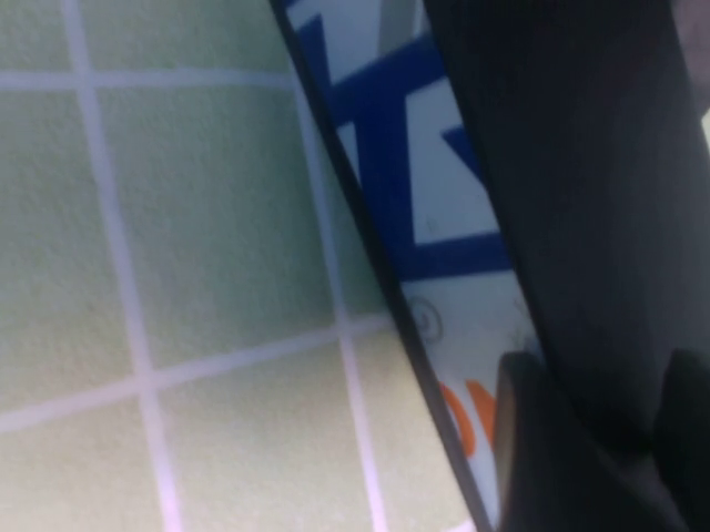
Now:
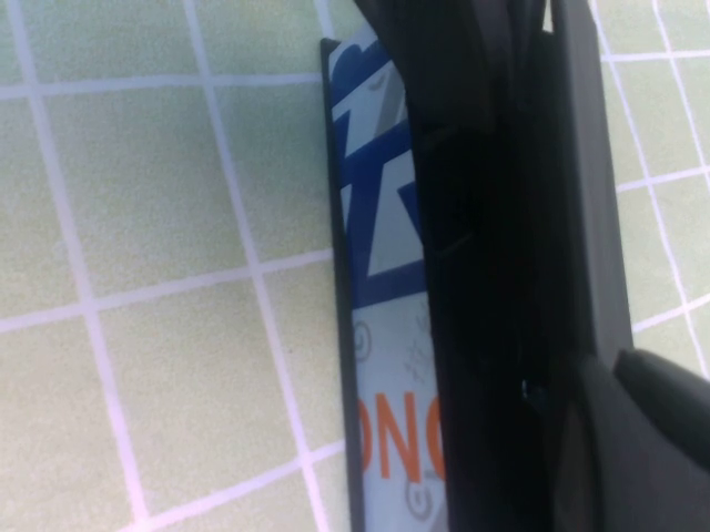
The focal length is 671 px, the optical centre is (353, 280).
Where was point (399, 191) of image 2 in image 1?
moved
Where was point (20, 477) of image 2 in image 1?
out of view
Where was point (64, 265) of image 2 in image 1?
[56, 21]
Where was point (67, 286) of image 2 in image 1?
[57, 50]
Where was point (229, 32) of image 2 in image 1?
out of view
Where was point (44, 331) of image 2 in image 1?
[24, 104]
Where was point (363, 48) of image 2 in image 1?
out of view
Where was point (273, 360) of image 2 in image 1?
[313, 201]
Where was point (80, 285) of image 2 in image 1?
[75, 52]
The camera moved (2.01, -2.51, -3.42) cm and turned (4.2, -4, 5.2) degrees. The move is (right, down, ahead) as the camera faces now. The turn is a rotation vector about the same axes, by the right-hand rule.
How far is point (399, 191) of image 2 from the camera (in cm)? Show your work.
Match in image 1: it moved, so can't triangulate
Depth by eye ≈ 14.7 cm
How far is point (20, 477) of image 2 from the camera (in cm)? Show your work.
Match in image 1: out of view, so can't triangulate
Depth by eye ≈ 13.3 cm
